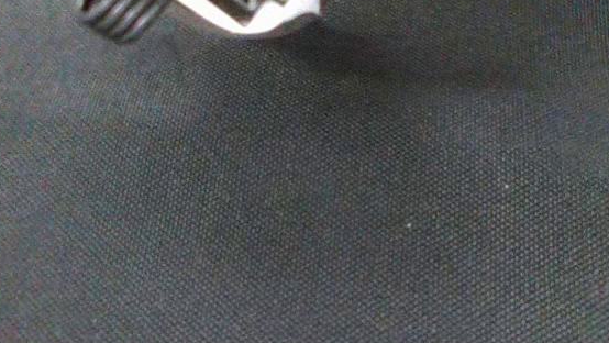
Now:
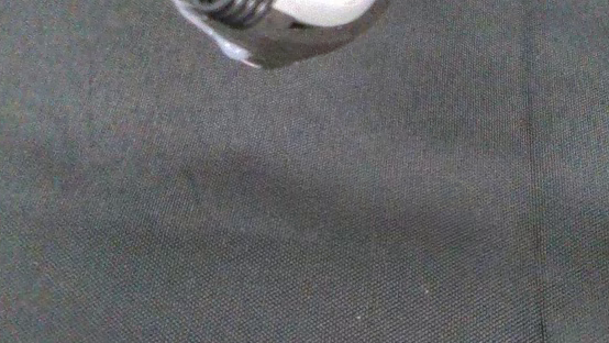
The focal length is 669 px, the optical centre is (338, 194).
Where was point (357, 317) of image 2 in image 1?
[409, 228]
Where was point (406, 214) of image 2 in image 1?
[473, 90]
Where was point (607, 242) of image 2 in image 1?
out of view
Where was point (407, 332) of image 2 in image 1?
[481, 247]
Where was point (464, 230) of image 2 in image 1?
[557, 107]
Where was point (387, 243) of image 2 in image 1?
[448, 129]
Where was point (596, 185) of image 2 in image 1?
out of view
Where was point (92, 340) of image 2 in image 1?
[45, 268]
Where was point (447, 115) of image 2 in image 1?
out of view
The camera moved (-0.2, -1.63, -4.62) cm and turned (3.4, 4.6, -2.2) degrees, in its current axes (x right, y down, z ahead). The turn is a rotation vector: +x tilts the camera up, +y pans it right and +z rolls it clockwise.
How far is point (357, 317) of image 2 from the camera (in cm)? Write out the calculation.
Same point in image 1: (409, 228)
Lens distortion: small
Without the rotation = (409, 228) rotated by (-3.4, -4.6, 2.2) degrees = (353, 269)
Disparity in y = 269 − 317 = -48 px
Pixels from centre = 269 − 194 = 75 px
Depth = (focal length × move down − pixels from centre × move ahead) / disparity = (669 × (-1.63) − 75 × (-4.62)) / (-48) = (-1090.47 − (-346.5)) / (-48) = -743.97 / (-48) = 15.5 cm
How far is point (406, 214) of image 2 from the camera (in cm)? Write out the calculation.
Same point in image 1: (473, 90)
Lens distortion: small
Without the rotation = (473, 90) rotated by (-3.4, -4.6, 2.2) degrees = (420, 136)
Disparity in y = 136 − 214 = -78 px
Pixels from centre = 136 − 194 = -58 px
Depth = (focal length × move down − pixels from centre × move ahead) / disparity = (669 × (-1.63) − (-58) × (-4.62)) / (-78) = (-1090.47 − 267.96) / (-78) = -1358.43 / (-78) = 17.4 cm
